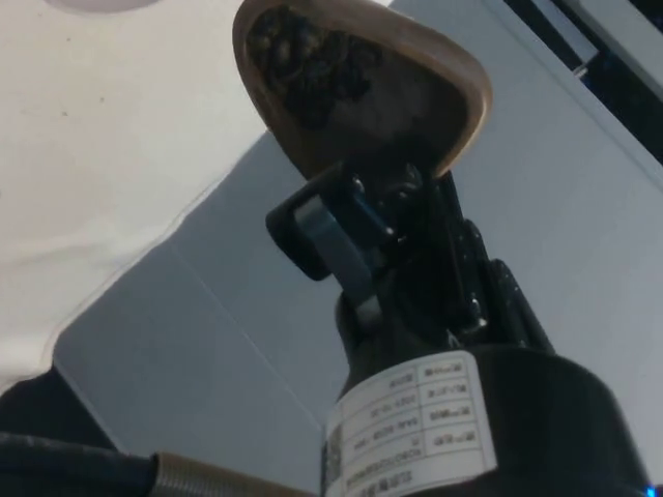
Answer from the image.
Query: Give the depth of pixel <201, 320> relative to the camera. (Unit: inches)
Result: ~52.5 in
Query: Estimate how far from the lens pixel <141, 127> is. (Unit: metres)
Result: ~0.479 m
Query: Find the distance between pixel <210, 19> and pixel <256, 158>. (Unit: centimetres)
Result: ~85.6 cm
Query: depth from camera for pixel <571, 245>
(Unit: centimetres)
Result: ~116.0 cm
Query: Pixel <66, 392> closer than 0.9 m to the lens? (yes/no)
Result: No
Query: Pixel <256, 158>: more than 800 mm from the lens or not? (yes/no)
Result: Yes
